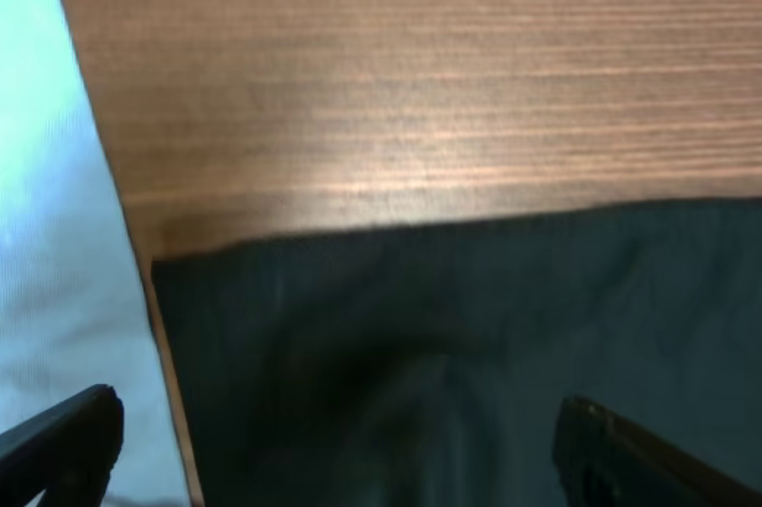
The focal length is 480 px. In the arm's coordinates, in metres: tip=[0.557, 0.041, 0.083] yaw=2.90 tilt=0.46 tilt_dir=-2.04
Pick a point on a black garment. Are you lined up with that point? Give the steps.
Black garment: at (384, 350)
Going straight down, the gripper lands at: (314, 330)
Error right in the picture ≈ 0.027 m
Error up in the picture ≈ -0.008 m
Picture right, in the arm's axes = (cos(yaw), sin(yaw)) = (cos(2.90), sin(2.90)) = (-0.971, 0.239)
Picture up, in the arm's axes = (-sin(yaw), cos(yaw)) = (-0.239, -0.971)
Move = error right × picture right + error up × picture up = 0.027 × (-0.971, 0.239) + (-0.008) × (-0.239, -0.971) = (-0.024, 0.014) m
Goal = tip + move = (0.557, 0.041) + (-0.024, 0.014) = (0.533, 0.055) m
Distance to move = √((-0.024)² + 0.014²) = 0.028 m
Lined up (within 0.02 m)? 0.028 ≥ 0.02, so no
